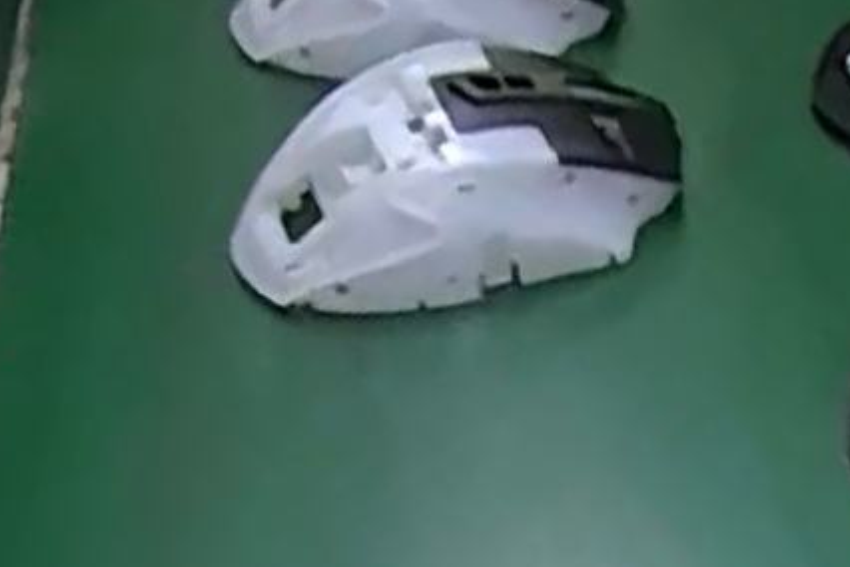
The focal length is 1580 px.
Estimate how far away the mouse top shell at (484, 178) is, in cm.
39.1
